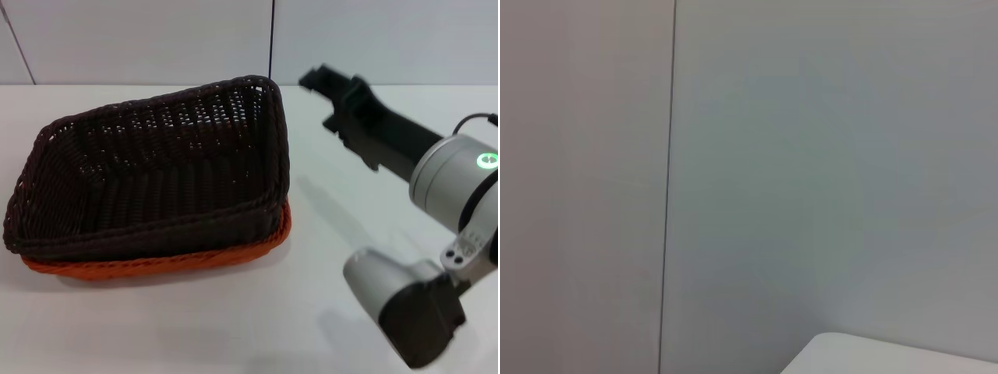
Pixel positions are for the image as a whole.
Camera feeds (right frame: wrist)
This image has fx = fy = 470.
Can you measure the bench at (905, 358) to the spot at pixel (561, 37)? Use m. No need to be exact. 0.59m.
So how far away from us is the spot at pixel (561, 37) in this picture? Use m. No need to be exact. 0.67m.
Not the pixel distance, the real one: how far is the spot at pixel (862, 261) from the spot at pixel (993, 360)? Use m. No need to be exact. 0.15m.
Now find how far the spot at pixel (733, 120) is from the spot at pixel (727, 153). Use m. No need to be exact. 0.04m.
Estimate the camera's range to the spot at pixel (826, 324). Use m. No need to be exact. 0.53m.
Can you tell how far the bench at (905, 358) is from the camera? Use m. No need to be exact. 0.46m.
